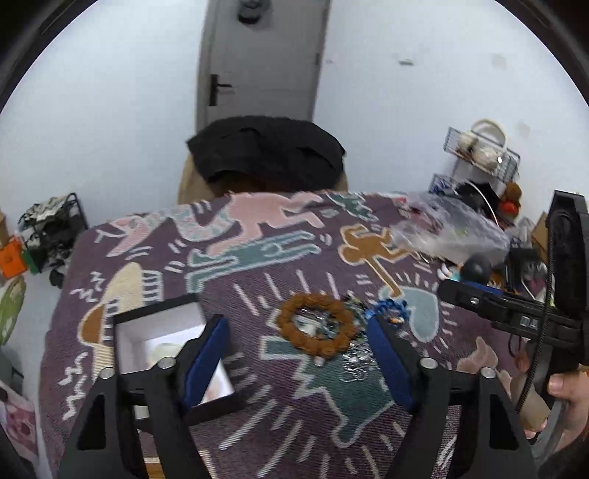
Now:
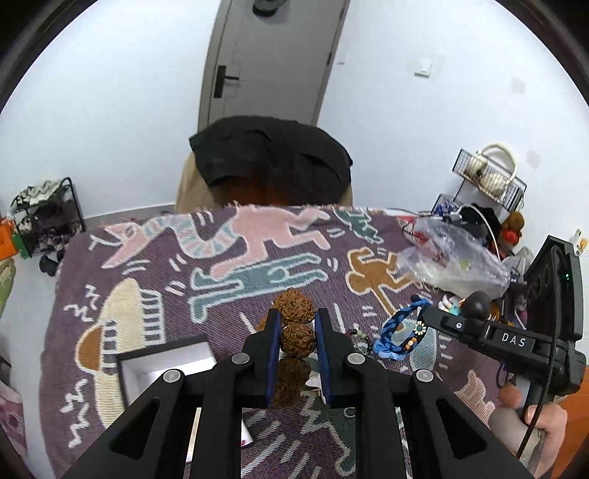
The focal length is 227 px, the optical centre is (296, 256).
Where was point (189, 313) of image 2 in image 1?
[186, 286]
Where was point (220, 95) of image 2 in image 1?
[215, 103]
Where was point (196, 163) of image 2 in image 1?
[194, 161]
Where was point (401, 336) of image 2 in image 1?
[399, 302]
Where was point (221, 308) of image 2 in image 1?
[217, 281]
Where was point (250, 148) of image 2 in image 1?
[243, 144]
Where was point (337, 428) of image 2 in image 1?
[333, 393]
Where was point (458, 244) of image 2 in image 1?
[453, 214]
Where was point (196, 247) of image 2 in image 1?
[194, 232]
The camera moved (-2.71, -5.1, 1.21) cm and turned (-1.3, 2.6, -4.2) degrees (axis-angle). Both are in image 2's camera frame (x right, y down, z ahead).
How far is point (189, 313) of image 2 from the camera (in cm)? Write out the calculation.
Match in image 1: (186, 286)
Lens distortion: too large to triangulate
Depth by eye ≈ 27.2 cm
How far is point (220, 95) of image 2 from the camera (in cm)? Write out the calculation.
Match in image 1: (215, 103)
Lens distortion: too large to triangulate
Depth by eye ≈ 114.6 cm
